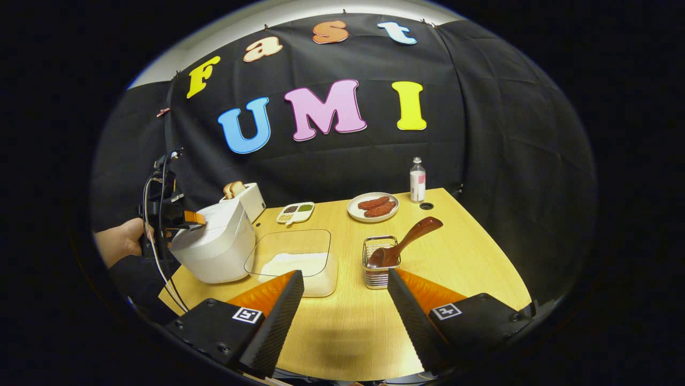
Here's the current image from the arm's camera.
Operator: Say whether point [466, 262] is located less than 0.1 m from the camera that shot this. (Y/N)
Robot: N
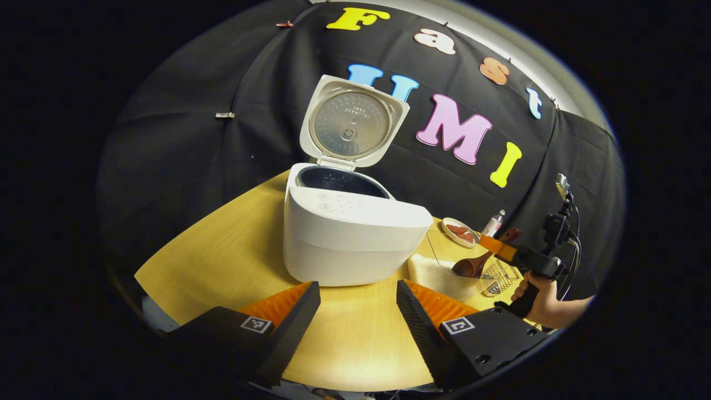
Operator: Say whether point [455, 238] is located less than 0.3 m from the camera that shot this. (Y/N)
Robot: N
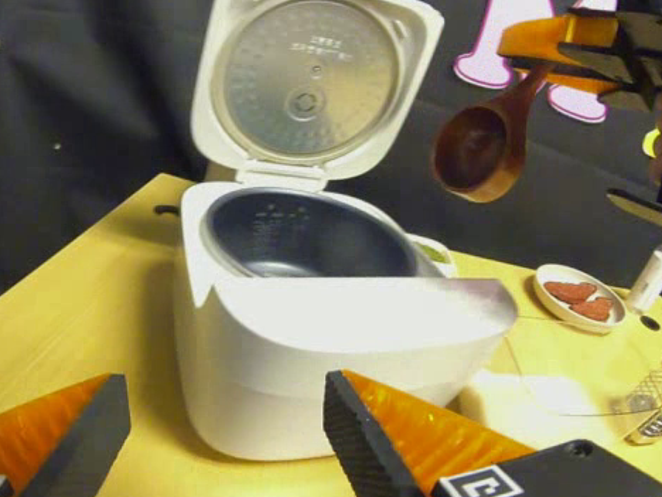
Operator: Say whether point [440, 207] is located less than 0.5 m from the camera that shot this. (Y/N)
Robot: N
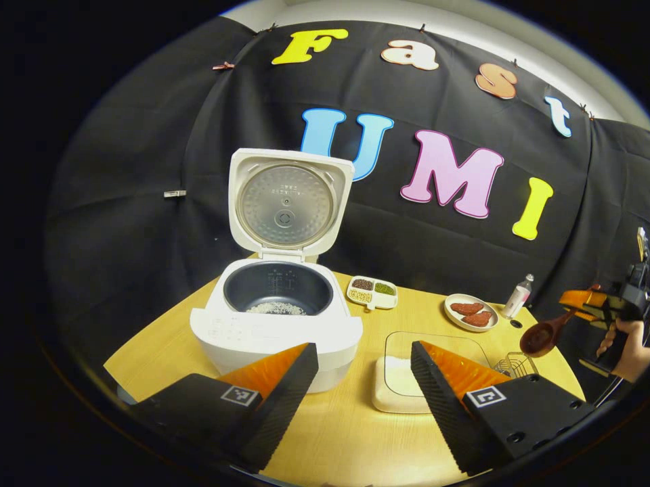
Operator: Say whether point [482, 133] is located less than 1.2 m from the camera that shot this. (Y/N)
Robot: Y
